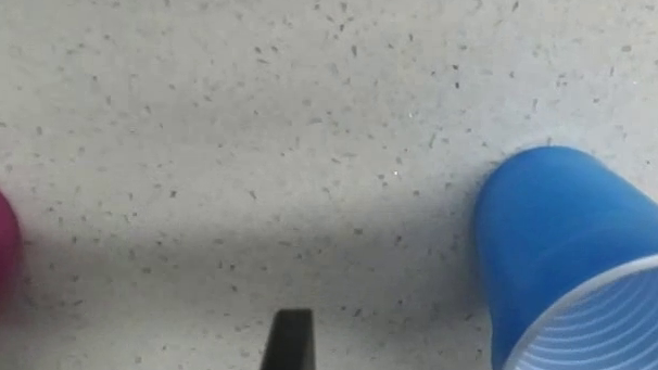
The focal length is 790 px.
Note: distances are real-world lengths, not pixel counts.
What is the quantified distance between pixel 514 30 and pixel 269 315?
5.94 inches

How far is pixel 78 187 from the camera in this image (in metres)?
0.306

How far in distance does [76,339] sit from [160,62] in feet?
0.417

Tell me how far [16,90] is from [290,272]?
0.398ft

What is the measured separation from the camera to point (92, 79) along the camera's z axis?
0.289 m

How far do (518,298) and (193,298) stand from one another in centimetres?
15.7

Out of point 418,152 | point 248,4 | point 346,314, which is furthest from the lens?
point 346,314

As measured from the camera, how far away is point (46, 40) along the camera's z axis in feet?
0.926

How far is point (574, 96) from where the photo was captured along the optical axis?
0.965 feet

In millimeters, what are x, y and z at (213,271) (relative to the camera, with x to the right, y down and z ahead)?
(-47, 35, 323)

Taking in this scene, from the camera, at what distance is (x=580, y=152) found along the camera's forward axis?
29.8 cm

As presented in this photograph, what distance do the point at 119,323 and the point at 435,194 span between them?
0.142 m

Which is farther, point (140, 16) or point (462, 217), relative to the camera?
point (462, 217)

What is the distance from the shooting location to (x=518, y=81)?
292 mm

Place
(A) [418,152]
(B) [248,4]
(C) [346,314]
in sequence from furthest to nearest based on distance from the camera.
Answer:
(C) [346,314] → (A) [418,152] → (B) [248,4]

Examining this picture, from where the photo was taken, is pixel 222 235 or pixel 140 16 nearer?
pixel 140 16

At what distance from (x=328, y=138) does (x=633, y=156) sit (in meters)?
0.119

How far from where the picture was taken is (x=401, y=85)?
0.955 feet

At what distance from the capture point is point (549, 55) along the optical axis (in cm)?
28.7

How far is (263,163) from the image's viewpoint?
303 mm

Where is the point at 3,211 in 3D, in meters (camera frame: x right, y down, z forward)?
(-0.120, 0.010, 0.302)

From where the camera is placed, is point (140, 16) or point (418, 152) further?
point (418, 152)

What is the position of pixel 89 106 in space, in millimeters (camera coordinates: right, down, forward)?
(-85, -27, 293)
